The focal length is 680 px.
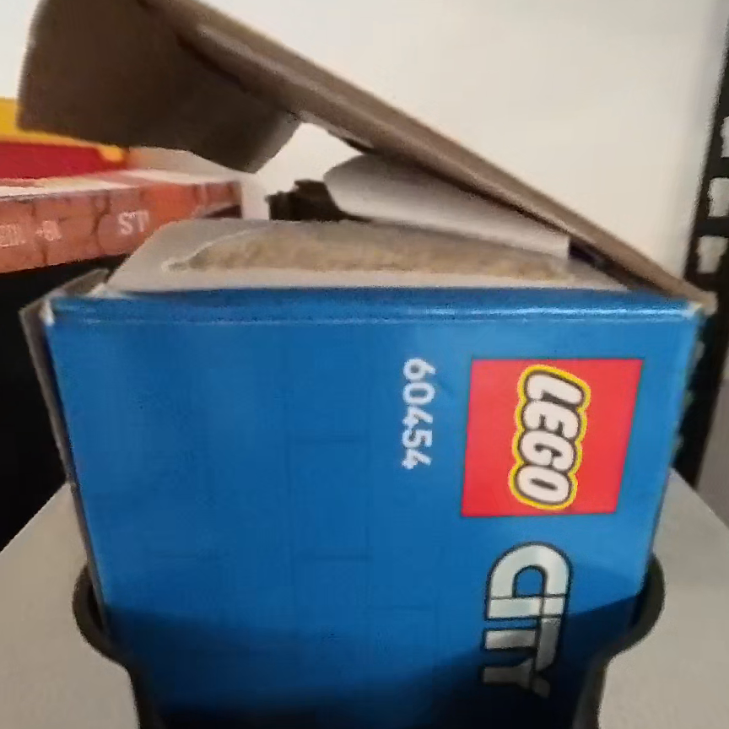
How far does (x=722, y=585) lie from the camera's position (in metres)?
0.087

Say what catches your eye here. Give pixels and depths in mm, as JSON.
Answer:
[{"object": "blue toy-brick box", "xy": [269, 477], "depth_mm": 75}]

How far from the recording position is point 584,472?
77mm

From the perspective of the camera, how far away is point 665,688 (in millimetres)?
71

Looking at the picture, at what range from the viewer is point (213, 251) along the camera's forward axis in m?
0.092

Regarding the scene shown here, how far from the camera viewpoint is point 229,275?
0.083 m

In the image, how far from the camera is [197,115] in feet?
0.589

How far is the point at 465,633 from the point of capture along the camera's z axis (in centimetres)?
8.1
